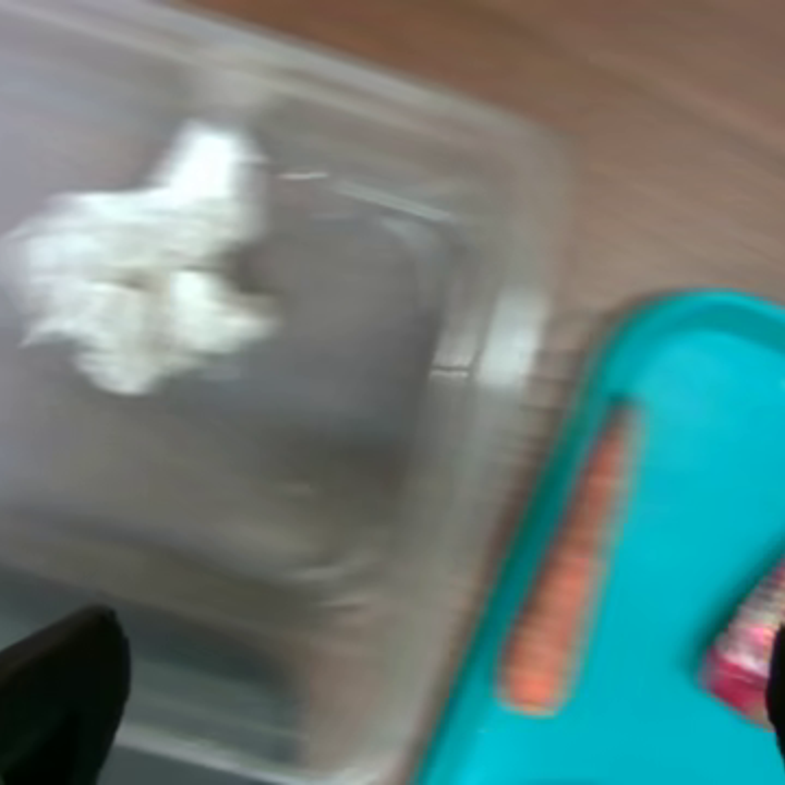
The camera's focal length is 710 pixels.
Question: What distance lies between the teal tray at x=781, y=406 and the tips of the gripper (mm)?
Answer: 233

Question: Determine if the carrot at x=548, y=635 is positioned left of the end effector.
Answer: no

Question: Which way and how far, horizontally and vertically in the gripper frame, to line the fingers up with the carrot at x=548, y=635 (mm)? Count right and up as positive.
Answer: 37, -129

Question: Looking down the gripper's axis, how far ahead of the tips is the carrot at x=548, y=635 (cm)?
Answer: 13

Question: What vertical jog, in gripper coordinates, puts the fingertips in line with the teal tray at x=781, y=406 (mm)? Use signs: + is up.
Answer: -57

